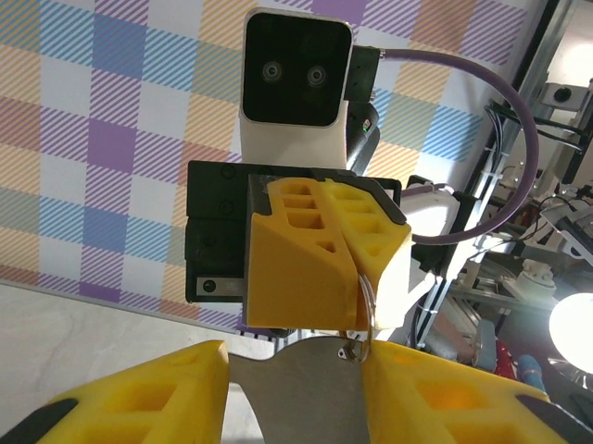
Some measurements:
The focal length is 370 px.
offset from gripper axis to the flat silver key located at (296, 403) (mm; count left and down as positive): -1, 15
